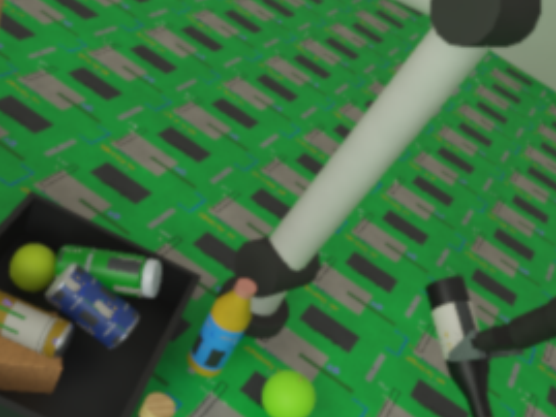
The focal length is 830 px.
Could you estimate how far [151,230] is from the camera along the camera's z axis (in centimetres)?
148.2

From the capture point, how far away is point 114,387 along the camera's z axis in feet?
3.81

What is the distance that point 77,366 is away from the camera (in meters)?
1.16

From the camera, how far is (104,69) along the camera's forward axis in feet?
6.07
